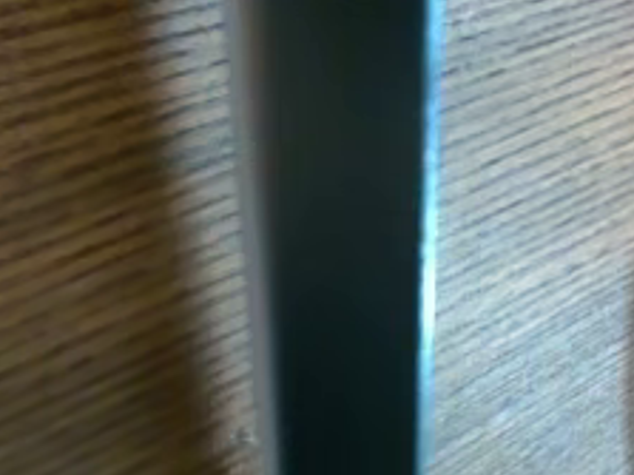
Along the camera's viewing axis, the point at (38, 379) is 11.4 cm out.
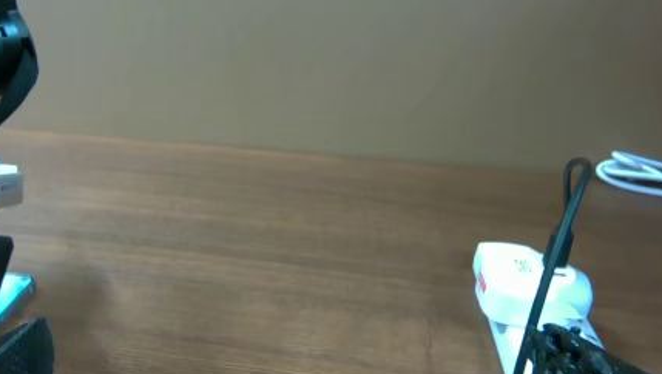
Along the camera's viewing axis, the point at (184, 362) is 32.6 cm out.
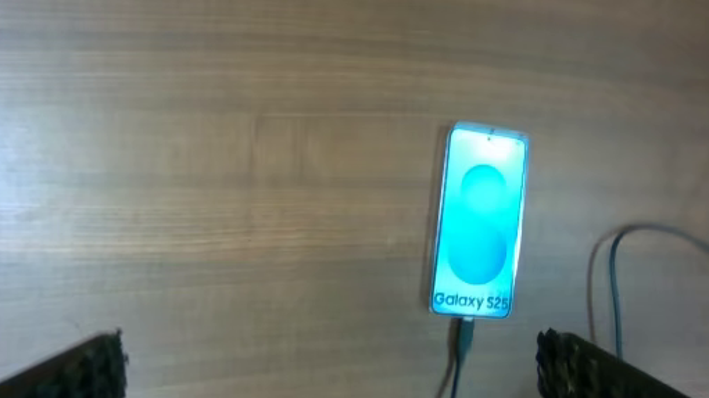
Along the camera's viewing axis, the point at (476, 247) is 35.5 cm out.
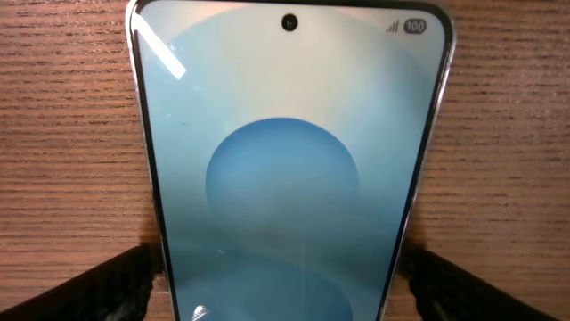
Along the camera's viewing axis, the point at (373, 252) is 8.6 cm out.
